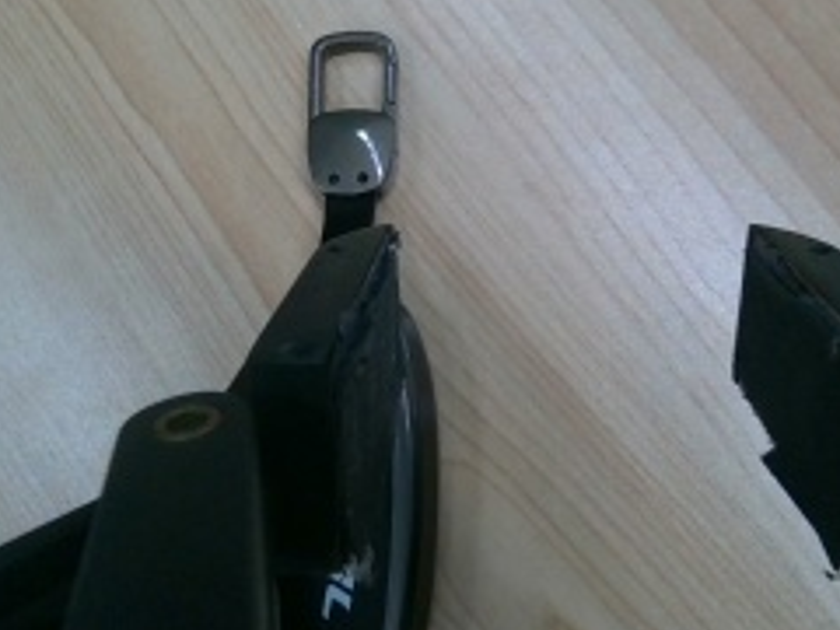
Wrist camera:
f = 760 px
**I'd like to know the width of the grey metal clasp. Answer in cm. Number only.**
1.9

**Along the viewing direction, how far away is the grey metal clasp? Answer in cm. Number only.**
17.6

